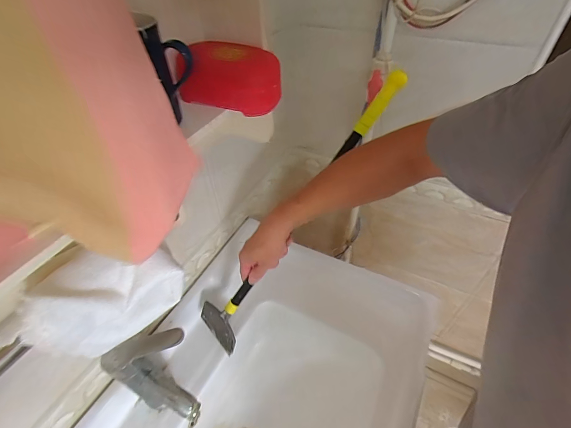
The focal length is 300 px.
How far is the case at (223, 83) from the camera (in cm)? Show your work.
Opposite edges: (179, 88), (281, 88)
Physical size ≈ 12.8 cm
Size in pixels = 281 − 179 = 102 px
Distance from the camera = focal length × physical size / size in pixels = 300 × 12.8 / 102 = 37.6 cm
